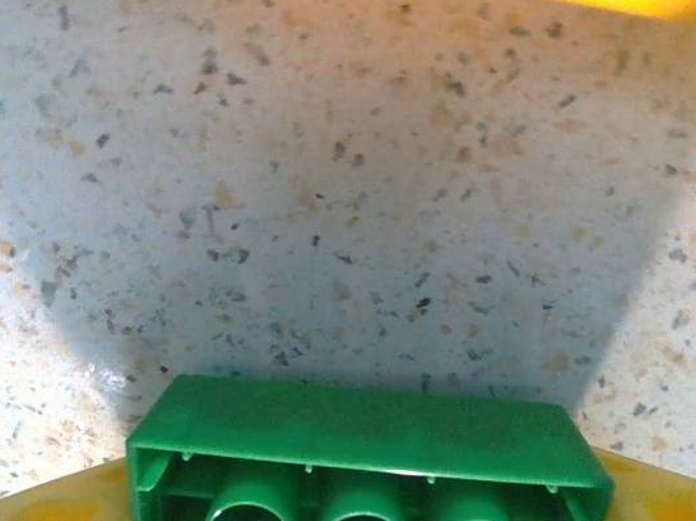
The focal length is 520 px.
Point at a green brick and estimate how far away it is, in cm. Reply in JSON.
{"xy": [365, 469], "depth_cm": 6.5}
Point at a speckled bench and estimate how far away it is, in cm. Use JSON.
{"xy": [326, 160], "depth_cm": 7.9}
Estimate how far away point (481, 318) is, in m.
0.086
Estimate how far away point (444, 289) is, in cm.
8.5
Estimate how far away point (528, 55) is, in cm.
7.5
